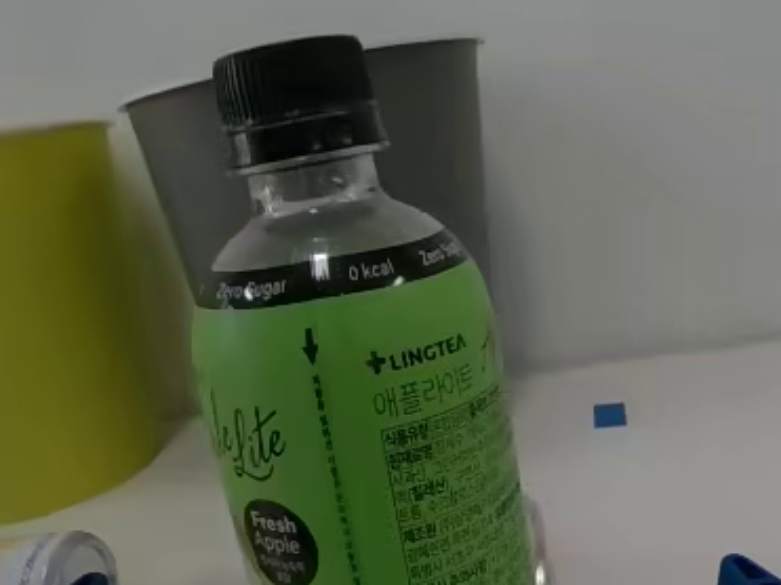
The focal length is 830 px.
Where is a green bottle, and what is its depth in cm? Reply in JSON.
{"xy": [365, 558], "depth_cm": 15.3}
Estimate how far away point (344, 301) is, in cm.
14.4
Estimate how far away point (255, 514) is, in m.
0.159
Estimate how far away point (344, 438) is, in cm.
14.7
